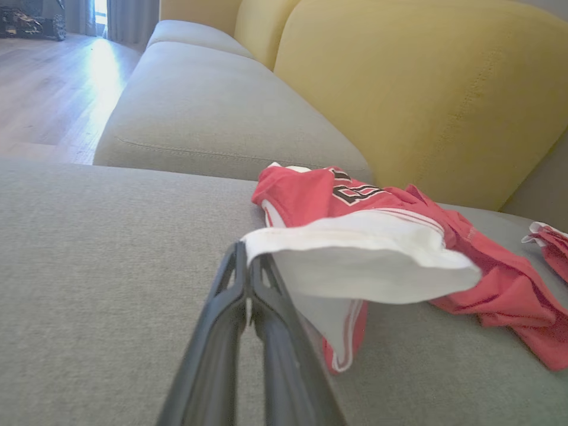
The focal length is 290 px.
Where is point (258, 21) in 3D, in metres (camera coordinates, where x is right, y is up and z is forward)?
(-0.152, 1.130, 1.724)

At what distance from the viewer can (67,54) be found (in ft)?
6.487

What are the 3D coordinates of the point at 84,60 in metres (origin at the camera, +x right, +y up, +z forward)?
(-1.466, 1.143, 1.980)

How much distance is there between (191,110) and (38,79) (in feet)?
5.210

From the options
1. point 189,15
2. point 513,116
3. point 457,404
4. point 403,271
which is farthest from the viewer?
point 189,15

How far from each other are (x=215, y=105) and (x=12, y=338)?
55.3 cm

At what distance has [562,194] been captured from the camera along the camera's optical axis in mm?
649

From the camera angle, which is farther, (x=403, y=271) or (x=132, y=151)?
(x=132, y=151)

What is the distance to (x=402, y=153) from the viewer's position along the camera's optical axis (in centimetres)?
64.4

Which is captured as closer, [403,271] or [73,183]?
[403,271]

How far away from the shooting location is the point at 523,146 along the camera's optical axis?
622 mm

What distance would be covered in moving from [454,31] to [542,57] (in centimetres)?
14.9

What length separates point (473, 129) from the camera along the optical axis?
1.860 ft

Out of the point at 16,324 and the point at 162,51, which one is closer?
the point at 16,324

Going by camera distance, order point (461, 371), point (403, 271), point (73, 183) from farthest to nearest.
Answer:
point (73, 183), point (461, 371), point (403, 271)

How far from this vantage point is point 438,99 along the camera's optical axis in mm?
576

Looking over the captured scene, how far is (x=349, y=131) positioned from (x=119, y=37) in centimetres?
318.6

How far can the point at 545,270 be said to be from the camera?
1.205ft

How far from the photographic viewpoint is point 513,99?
1.803 ft

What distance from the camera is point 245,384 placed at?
0.154 meters

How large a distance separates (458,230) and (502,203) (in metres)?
0.544

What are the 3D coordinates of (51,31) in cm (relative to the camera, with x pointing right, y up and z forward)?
(-197.4, 156.9, 222.9)

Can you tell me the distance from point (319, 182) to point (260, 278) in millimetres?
155
